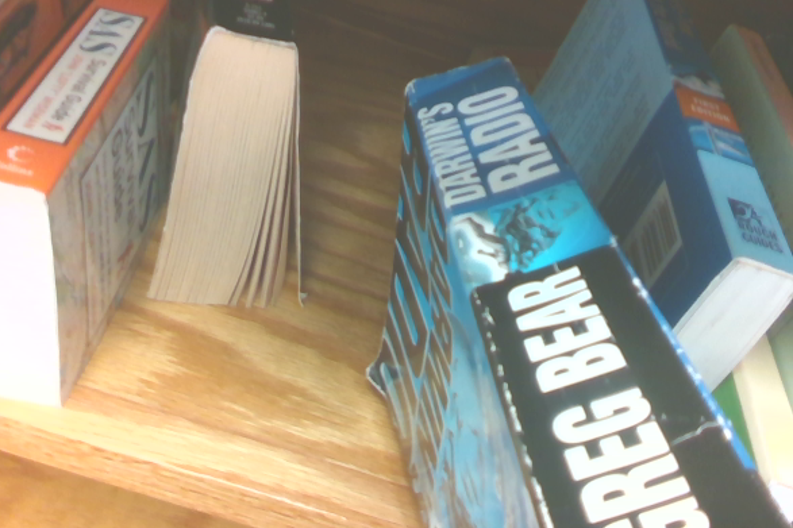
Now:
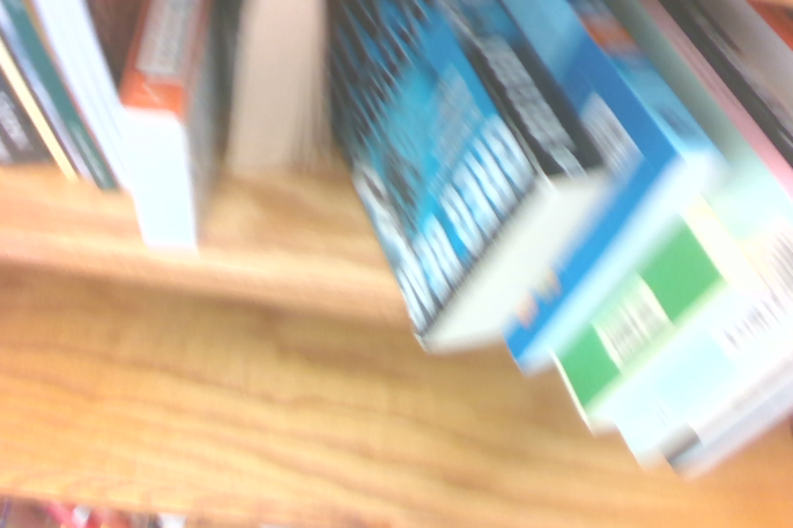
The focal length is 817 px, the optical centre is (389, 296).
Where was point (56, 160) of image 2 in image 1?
out of view
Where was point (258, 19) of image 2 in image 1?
[211, 93]
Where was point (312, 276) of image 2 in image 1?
[232, 473]
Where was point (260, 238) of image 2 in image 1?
[166, 406]
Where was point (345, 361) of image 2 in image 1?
out of view
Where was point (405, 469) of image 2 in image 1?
out of view
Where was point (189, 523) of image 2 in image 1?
out of view
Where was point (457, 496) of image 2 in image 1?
out of view
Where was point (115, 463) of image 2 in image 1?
out of view
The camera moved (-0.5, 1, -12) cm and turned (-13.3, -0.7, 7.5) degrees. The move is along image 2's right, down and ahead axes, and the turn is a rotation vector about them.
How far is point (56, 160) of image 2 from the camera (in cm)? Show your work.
Same point in image 1: out of view, so can't triangulate
Estimated depth ≈ 37.2 cm
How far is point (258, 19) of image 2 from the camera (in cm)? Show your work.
Same point in image 1: (211, 93)
Lens distortion: small
Without the rotation = (211, 93) rotated by (13.3, 0.7, -7.5) degrees = (166, -96)
Disparity in y = -96 - 19 = -115 px
Pixels from centre = -96 - 296 = -392 px
Depth = (focal length × move down - pixels from centre × move ahead) / disparity = (817 × 1 - (-392) × (-12)) / (-115) = (817 - 4704) / (-115) = -3887 / (-115) = 33.8 cm
